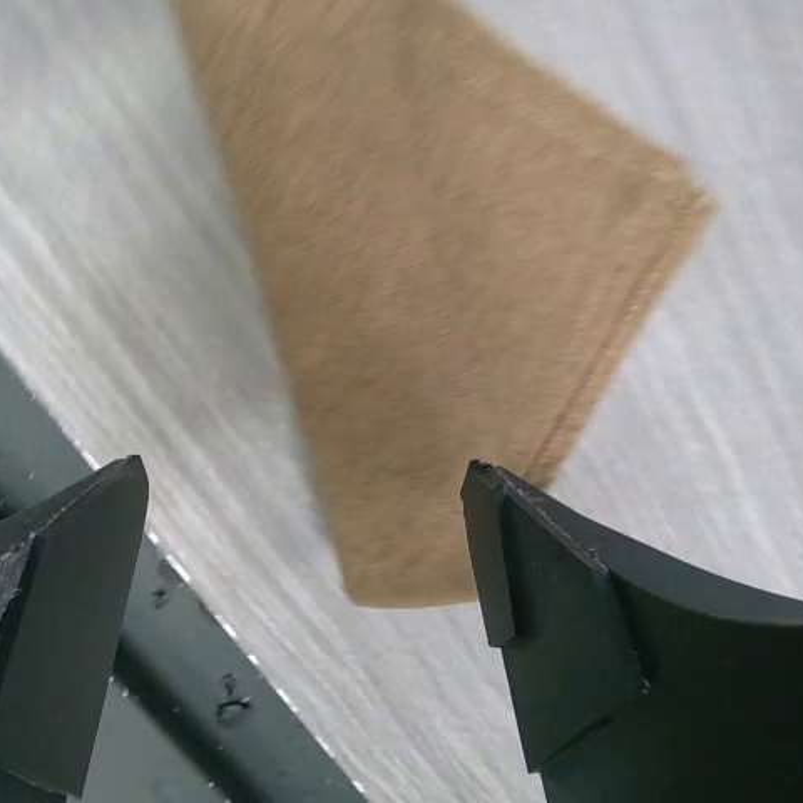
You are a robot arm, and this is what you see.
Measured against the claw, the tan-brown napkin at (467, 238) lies right.
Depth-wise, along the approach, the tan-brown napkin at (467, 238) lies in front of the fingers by 4 in.
